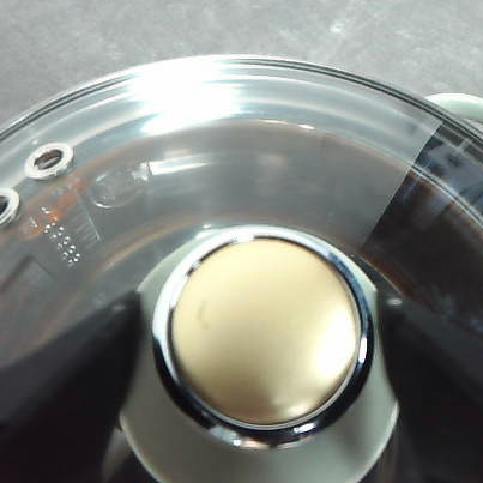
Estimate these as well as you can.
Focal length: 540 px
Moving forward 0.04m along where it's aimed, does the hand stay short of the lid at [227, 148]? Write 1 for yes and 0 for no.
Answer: 1
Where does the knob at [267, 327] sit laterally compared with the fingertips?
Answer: right by 0.002m
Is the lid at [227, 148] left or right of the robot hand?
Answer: left
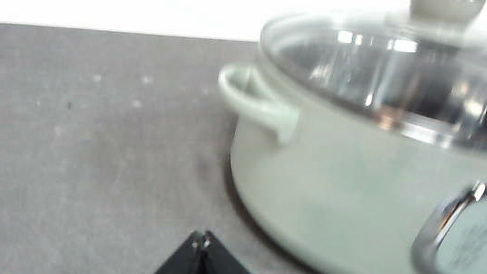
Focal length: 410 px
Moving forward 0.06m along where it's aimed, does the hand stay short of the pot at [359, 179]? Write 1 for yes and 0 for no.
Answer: 1
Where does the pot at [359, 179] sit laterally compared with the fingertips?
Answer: right by 0.092m
